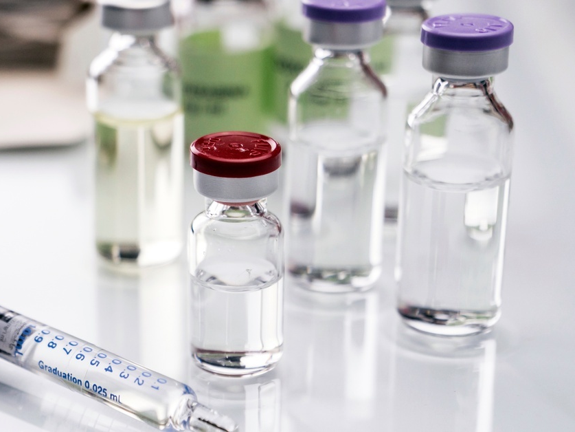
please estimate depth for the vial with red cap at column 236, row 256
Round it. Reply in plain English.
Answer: The camera sees the vial with red cap at column 236, row 256 at a depth of 29 cm.
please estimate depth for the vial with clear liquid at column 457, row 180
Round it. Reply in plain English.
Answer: The camera sees the vial with clear liquid at column 457, row 180 at a depth of 30 cm.
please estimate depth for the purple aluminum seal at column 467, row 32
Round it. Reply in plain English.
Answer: The camera sees the purple aluminum seal at column 467, row 32 at a depth of 28 cm.
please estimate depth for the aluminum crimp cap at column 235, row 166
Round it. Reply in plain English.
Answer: The camera sees the aluminum crimp cap at column 235, row 166 at a depth of 27 cm.
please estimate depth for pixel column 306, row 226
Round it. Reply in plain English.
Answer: The camera sees pixel column 306, row 226 at a depth of 32 cm.
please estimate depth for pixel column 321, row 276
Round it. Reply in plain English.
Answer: The camera sees pixel column 321, row 276 at a depth of 32 cm.
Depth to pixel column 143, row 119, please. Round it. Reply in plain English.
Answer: In camera coordinates, pixel column 143, row 119 has a depth of 33 cm.
